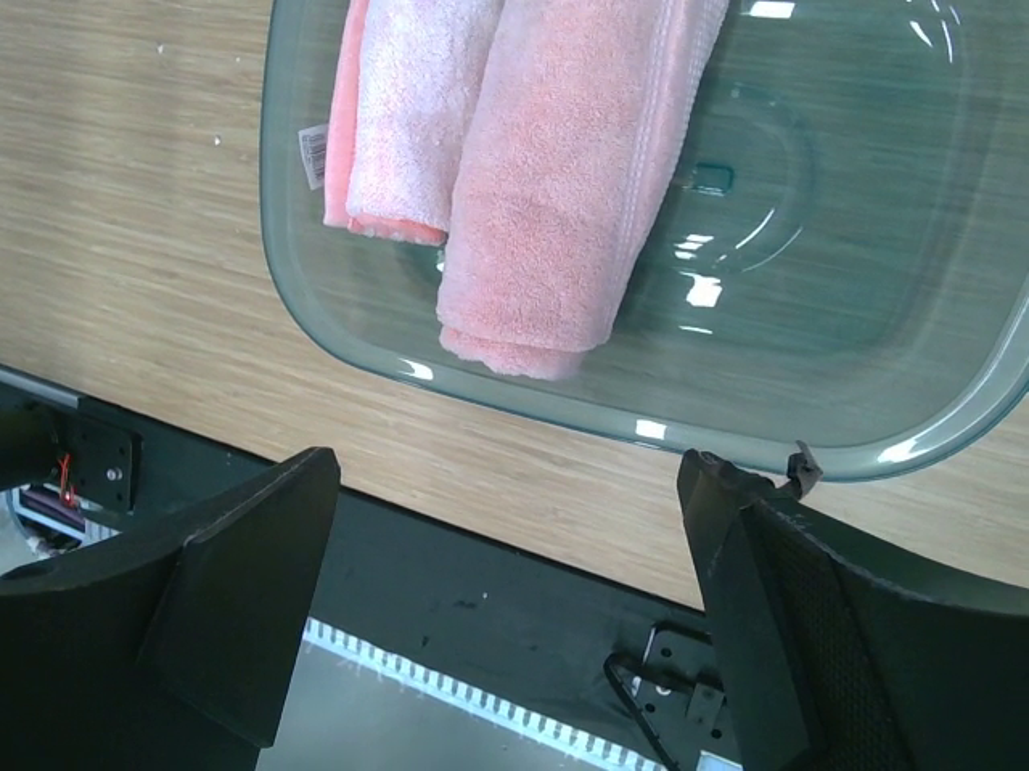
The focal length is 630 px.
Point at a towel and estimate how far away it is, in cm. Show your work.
Position in the image: (576, 132)
Edges: (466, 139), (659, 202)
Size in the image = √((659 - 466)² + (202 - 139)²) = 203 px
Physical size ≈ 9.3 cm
Distance from the camera = focal length · physical size / size in the image = 630 · 9.3 / 203 = 28.9 cm
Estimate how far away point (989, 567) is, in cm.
32.1
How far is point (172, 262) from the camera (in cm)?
45.7
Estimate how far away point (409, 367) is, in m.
0.320
